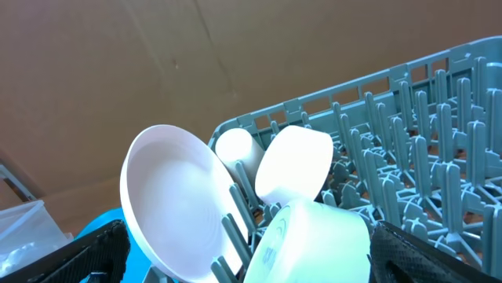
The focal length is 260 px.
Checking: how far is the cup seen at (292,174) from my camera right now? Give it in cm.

In this image, the depth of the cup seen at (292,174) is roughly 27.3 cm.

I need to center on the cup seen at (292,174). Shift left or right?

Measured against the claw, the cup seen at (292,174) lies right.

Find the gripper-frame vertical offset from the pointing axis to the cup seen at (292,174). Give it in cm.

The TCP, moving up or down in gripper coordinates to center on the cup seen at (292,174), needs to go 7.5 cm down.

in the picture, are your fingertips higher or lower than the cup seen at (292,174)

In the picture, the fingertips appear lower than the cup seen at (292,174).

